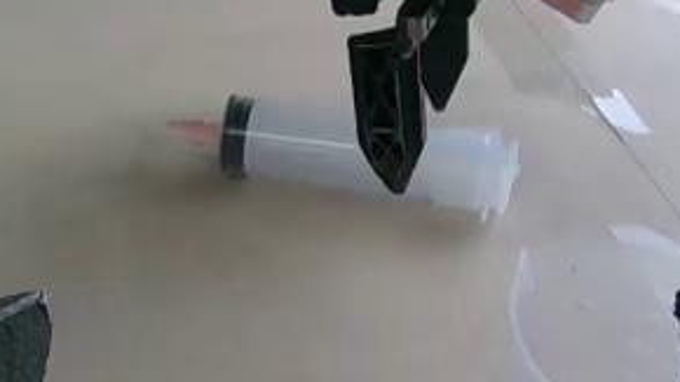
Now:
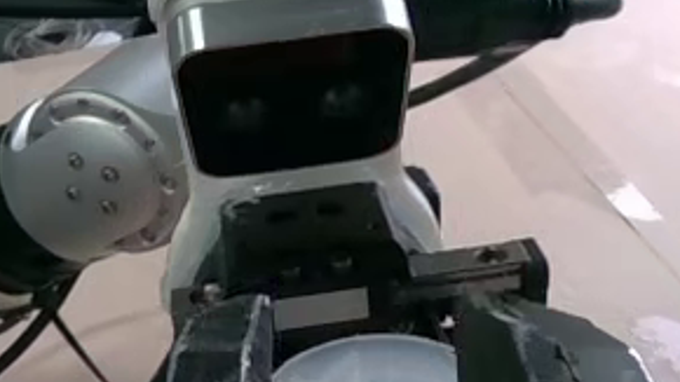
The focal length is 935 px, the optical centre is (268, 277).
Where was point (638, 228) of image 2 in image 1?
[626, 139]
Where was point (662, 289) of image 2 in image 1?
[644, 199]
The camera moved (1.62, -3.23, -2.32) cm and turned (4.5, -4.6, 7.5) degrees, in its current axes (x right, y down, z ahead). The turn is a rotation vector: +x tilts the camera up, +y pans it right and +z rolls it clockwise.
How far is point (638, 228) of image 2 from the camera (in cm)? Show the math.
Match in image 1: (626, 139)
Lens distortion: small
Without the rotation = (626, 139) rotated by (-4.5, 4.6, -7.5) degrees = (693, 158)
Shift in y = 158 - 228 = -70 px
Pixels from centre = 158 - 277 = -119 px
Depth = (focal length × move down - pixels from centre × move ahead) / shift = (935 × (-3.23) - (-119) × (-2.32)) / (-70) = (-3020.05 - 276.08) / (-70) = -3296.13 / (-70) = 47.1 cm
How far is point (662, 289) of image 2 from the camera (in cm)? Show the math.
Match in image 1: (644, 199)
Lens distortion: small
Without the rotation = (644, 199) rotated by (-4.5, 4.6, -7.5) degrees = (723, 216)
Shift in y = 216 - 289 = -73 px
Pixels from centre = 216 - 277 = -61 px
Depth = (focal length × move down - pixels from centre × move ahead) / shift = (935 × (-3.23) - (-61) × (-2.32)) / (-73) = (-3020.05 - 141.52) / (-73) = -3161.57 / (-73) = 43.3 cm
